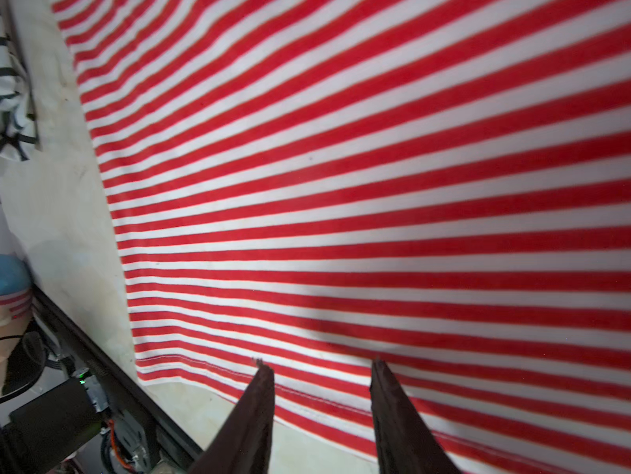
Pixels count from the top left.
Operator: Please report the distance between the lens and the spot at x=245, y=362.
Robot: about 15.2 cm
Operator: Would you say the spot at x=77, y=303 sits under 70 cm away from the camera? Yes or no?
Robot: yes
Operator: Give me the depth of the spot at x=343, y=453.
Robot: about 12.9 cm
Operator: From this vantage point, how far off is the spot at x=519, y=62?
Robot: about 5.9 cm
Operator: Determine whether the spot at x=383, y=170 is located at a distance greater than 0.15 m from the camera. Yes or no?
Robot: no
